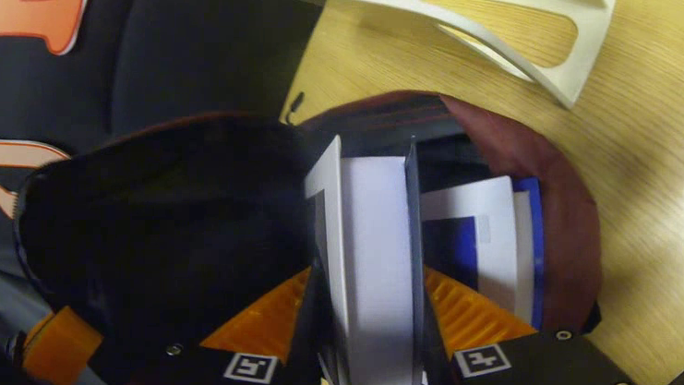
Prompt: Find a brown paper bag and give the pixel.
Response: I don't see the brown paper bag anywhere in the frame.

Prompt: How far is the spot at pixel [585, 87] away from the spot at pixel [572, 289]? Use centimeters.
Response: around 13.8 cm

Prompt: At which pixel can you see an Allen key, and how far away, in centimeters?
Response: I can't see the Allen key here.

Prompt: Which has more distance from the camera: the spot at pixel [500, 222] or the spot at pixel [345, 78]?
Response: the spot at pixel [345, 78]

